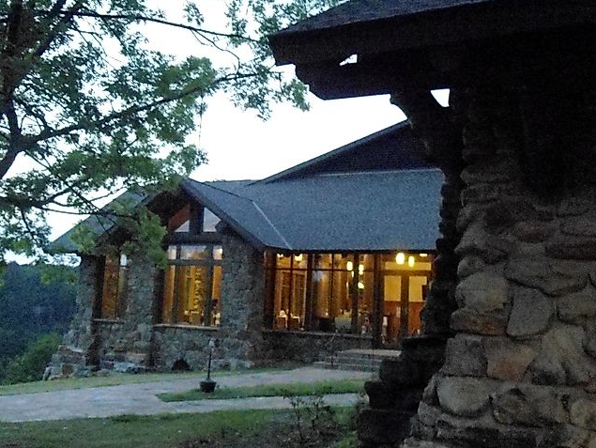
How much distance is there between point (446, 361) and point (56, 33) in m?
4.93

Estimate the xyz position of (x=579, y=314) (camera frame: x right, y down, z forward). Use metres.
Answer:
(1.41, 0.45, 3.71)

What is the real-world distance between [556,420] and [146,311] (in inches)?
726

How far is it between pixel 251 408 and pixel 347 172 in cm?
1313

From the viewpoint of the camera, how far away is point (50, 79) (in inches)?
259

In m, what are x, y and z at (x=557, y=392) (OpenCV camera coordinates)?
(1.27, 0.82, 3.63)

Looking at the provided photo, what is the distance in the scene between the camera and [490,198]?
4.10 metres

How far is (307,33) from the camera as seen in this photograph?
3.79 meters

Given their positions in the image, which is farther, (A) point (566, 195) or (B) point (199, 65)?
(B) point (199, 65)

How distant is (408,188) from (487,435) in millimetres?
17484

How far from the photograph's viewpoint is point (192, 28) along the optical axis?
333 inches

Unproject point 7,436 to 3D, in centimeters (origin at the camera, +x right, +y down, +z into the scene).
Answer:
(-356, 260, 887)

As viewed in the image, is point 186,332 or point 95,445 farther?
point 186,332

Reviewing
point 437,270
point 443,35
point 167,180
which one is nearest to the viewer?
point 443,35

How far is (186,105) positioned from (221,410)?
4.66 meters

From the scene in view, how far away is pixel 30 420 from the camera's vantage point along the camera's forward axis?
1027 cm

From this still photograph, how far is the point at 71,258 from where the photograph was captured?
993 cm

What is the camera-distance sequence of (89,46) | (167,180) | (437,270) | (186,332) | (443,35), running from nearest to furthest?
(443,35) < (437,270) < (89,46) < (167,180) < (186,332)

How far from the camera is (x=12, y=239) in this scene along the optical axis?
8.38 m

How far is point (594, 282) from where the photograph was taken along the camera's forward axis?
12.2 feet

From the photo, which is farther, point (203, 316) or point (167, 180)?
point (203, 316)

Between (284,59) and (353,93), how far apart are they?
685 millimetres

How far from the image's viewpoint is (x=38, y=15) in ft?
22.8
